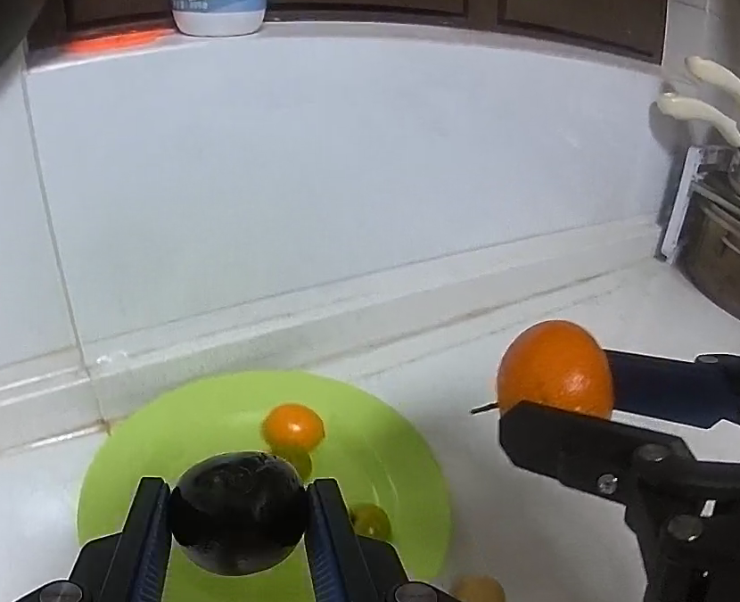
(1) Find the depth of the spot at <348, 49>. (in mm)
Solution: Around 332 mm.
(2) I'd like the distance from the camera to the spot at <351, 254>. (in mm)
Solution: Roughly 419 mm.
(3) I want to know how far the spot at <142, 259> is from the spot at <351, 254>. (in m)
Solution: 0.161 m
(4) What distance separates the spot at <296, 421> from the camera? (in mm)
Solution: Maybe 333 mm.
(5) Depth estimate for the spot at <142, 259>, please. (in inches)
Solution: 12.7 in.
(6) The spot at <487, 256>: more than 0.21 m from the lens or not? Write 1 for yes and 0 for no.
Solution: 1
